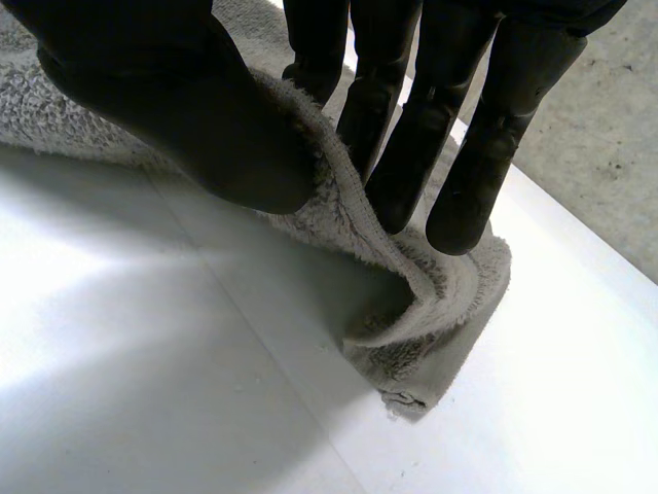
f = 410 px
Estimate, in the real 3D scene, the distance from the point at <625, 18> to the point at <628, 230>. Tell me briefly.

I'd say 0.256 m.

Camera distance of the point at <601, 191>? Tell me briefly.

The point at <601, 191> sits about 0.525 m away.

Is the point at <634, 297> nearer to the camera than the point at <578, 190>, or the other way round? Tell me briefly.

the point at <634, 297>

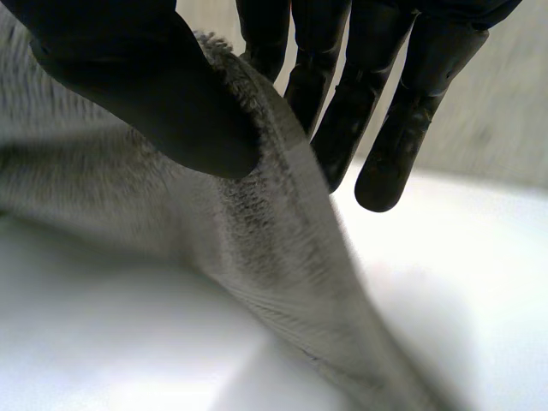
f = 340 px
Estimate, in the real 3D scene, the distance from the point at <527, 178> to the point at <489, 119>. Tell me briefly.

I'd say 0.103 m.

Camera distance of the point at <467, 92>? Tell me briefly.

The point at <467, 92> sits about 0.503 m away.

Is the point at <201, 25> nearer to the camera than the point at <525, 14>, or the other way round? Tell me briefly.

the point at <525, 14>

